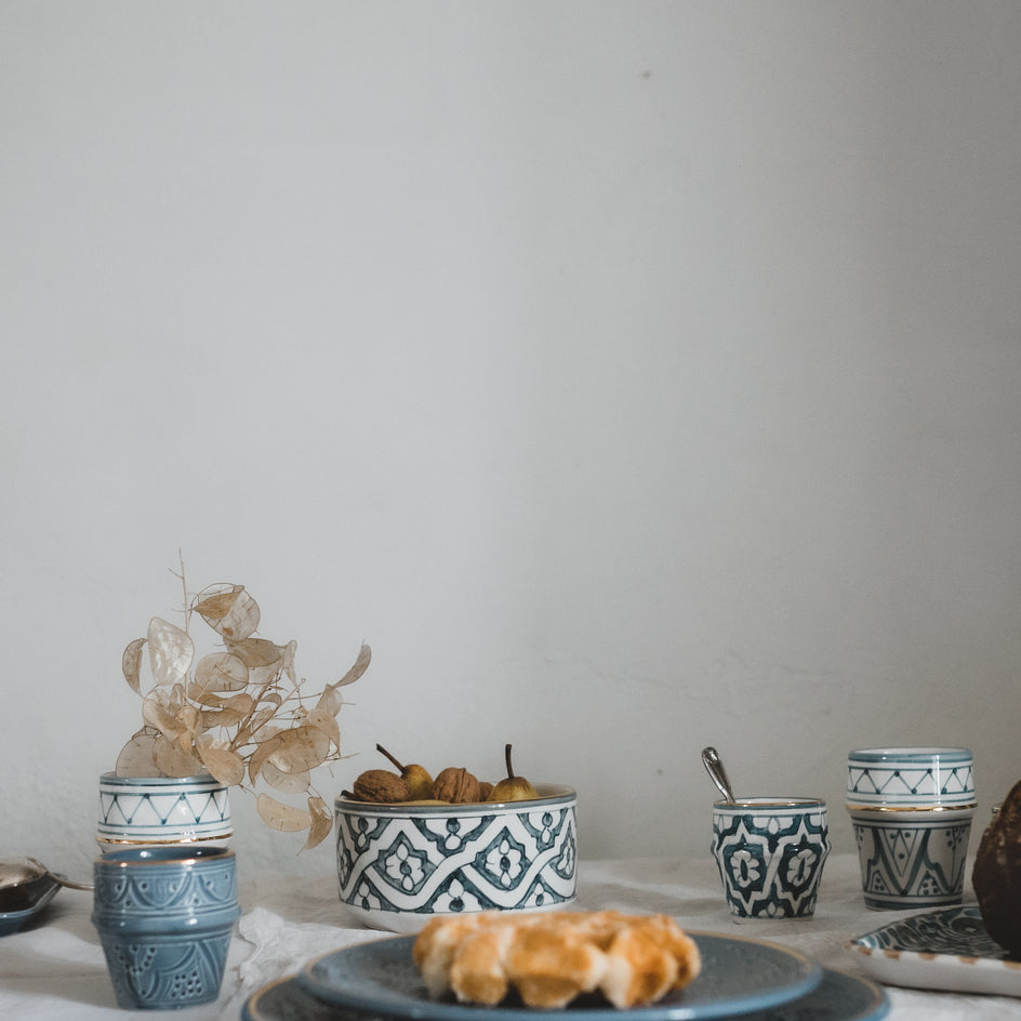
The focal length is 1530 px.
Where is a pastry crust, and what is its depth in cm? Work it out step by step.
Location: (554, 955)
Opposite edges: (413, 955), (698, 958)
Size in the image = sqrt((698 - 413)^2 + (958 - 955)^2) = 285 px
Physical size ≈ 11.0 cm
Distance = focal length * physical size / size in the image = 1530 * 11.0 / 285 = 59.1 cm
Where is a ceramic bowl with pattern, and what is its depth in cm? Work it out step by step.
Location: (454, 857)
Opposite edges: (336, 867), (574, 846)
Size in the image = sqrt((574 - 336)^2 + (867 - 846)^2) = 239 px
Physical size ≈ 14.7 cm
Distance = focal length * physical size / size in the image = 1530 * 14.7 / 239 = 94.1 cm
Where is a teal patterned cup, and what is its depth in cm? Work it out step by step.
Location: (771, 856)
Opposite edges: (764, 799), (778, 918)
Size in the image = sqrt((778 - 764)^2 + (918 - 799)^2) = 120 px
Physical size ≈ 7.8 cm
Distance = focal length * physical size / size in the image = 1530 * 7.8 / 120 = 99.5 cm
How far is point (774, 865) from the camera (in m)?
0.996
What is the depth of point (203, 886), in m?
0.770
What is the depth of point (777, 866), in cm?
99.6
